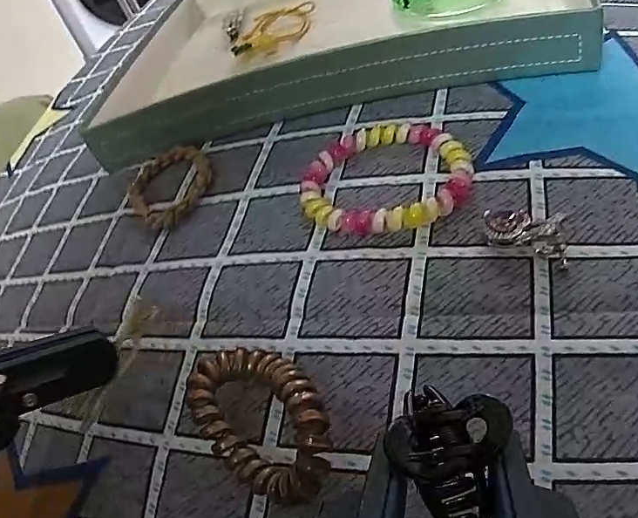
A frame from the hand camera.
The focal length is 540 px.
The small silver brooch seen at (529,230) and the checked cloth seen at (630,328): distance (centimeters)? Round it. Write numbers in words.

five centimetres

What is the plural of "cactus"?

Cacti or cactuses

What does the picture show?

A beaded bracelet, brown hair ties and a small silver ornament lie on a gray checked cloth beside a green open box, with black gripper parts in the foreground.

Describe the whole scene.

A gray cloth with a white grid and colored star shapes covers the surface. On it are a pink, yellow and white beaded bracelet, a coiled brown hair tie, a smaller tan-brown ring and a silver ornament. A green box with a pale inside holds a few small items at the back, and dark gripper parts reach in from the bottom and left.

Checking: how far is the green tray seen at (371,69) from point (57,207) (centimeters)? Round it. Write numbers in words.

twenty-two centimetres

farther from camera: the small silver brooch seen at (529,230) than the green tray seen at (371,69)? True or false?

false

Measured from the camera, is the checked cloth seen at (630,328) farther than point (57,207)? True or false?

false

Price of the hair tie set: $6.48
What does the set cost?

$6.48

